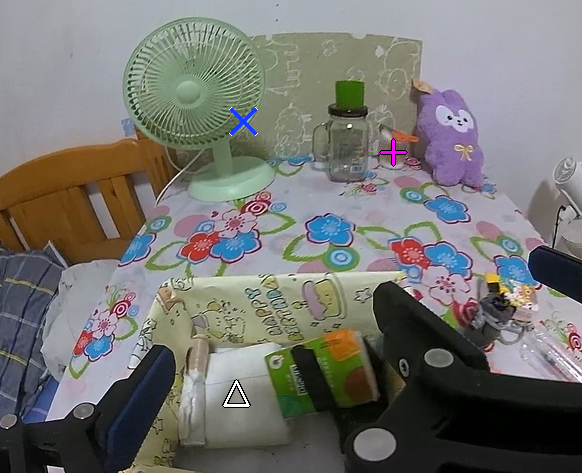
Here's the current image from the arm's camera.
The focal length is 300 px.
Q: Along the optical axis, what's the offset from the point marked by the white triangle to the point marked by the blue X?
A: 23.2cm
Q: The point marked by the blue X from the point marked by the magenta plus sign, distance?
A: 31.7cm
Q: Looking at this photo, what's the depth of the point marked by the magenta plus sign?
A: 58.4cm
